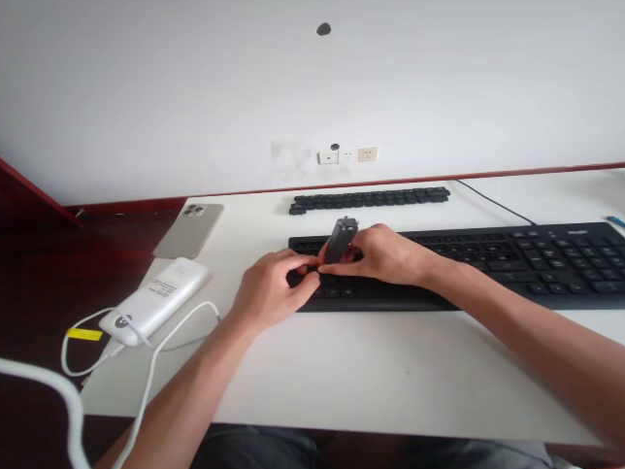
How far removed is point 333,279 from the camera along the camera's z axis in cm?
39.2

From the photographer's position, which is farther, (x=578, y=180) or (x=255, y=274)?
(x=578, y=180)

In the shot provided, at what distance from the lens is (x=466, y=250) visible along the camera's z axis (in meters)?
0.424

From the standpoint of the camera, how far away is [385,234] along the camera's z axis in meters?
0.346

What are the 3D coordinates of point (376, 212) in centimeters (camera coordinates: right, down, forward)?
(10.4, -4.9, 50.5)

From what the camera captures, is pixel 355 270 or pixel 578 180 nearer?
pixel 355 270

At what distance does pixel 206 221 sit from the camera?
53.7 centimetres

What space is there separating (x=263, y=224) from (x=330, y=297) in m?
0.214

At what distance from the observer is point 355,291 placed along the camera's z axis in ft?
1.267

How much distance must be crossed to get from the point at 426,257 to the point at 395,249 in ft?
0.115

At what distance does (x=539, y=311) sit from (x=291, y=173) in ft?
4.309

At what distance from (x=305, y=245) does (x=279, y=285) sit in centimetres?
11.7

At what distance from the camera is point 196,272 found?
0.421 meters

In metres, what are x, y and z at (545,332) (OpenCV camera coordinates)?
(0.197, 0.109, 0.284)

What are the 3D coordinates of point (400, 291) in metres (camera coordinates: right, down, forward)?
(0.106, 0.090, 0.385)

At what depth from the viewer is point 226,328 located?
0.329m

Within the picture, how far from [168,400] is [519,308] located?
342 mm

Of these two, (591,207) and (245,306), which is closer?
(245,306)

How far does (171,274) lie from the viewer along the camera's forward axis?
1.363 feet

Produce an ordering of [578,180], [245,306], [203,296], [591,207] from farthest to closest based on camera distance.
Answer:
[578,180] > [591,207] > [203,296] > [245,306]

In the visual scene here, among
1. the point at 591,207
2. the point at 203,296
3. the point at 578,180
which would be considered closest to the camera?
the point at 203,296

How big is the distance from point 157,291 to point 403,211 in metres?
0.400

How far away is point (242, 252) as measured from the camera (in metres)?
0.477
